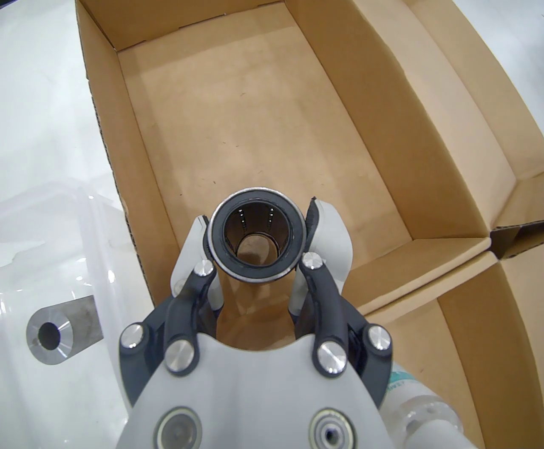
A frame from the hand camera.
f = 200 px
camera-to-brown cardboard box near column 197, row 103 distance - 20.1 cm
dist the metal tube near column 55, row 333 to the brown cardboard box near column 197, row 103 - 21.7 cm
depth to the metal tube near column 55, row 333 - 12.4 cm
